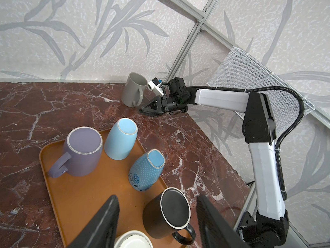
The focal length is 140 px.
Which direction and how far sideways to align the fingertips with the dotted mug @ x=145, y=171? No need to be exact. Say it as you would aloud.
One inch left.
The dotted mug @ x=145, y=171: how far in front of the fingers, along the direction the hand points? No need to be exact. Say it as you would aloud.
Eight inches.
